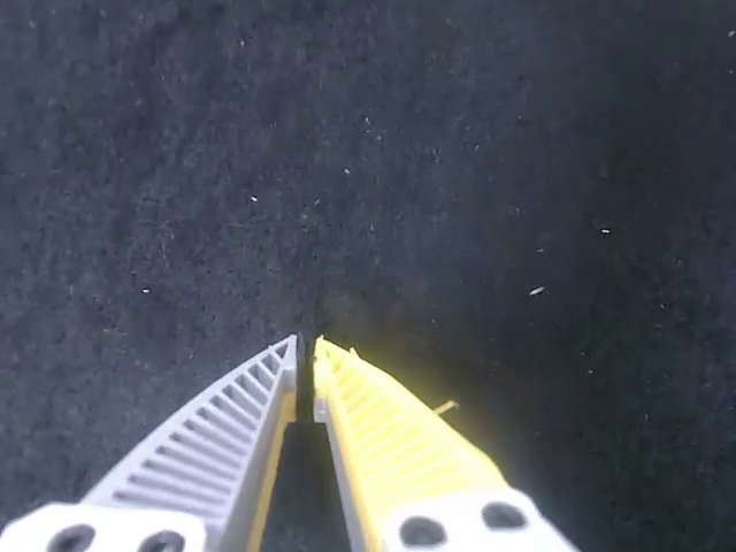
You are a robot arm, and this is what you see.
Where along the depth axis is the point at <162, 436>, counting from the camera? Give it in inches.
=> Around 3.6in.
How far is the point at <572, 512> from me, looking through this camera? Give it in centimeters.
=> I'd estimate 13.4cm.
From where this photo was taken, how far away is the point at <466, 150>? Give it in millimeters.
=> About 140mm.
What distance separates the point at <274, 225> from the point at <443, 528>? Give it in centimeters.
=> Around 8.7cm, point to point.
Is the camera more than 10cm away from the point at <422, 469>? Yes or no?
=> No.
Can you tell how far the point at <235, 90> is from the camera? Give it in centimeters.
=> 13.9cm or so.
